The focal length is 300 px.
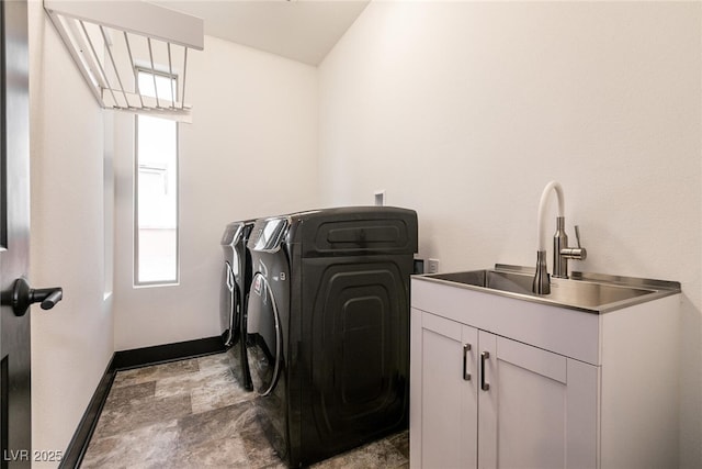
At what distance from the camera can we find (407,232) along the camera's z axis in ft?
5.45

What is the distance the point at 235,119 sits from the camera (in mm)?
2943

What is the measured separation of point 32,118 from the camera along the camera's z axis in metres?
1.03

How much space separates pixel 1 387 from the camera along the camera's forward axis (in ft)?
1.92

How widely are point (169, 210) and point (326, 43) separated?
2194mm

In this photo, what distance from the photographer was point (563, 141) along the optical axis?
1.21 meters

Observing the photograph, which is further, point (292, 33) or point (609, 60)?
point (292, 33)

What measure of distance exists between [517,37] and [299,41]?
220 centimetres

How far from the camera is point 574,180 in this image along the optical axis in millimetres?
1173

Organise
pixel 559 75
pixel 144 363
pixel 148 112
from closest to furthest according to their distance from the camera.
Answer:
1. pixel 559 75
2. pixel 148 112
3. pixel 144 363

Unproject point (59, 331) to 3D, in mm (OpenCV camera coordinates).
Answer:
(-1236, 410, 1259)

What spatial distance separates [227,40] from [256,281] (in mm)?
2538

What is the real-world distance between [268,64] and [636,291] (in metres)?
3.41

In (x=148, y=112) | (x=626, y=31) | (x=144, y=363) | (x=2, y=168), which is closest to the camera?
(x=2, y=168)

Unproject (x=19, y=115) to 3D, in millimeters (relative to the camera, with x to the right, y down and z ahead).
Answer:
(-755, -269, 674)

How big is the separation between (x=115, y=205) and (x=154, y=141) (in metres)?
0.66

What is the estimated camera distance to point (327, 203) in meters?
3.13

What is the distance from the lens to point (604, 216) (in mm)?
1089

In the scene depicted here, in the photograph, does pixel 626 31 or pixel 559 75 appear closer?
pixel 626 31

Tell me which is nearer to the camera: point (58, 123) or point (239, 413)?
point (58, 123)

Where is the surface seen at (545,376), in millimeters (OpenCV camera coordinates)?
(520, 378, 792)

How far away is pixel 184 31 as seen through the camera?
4.22 feet

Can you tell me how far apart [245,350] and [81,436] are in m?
0.86
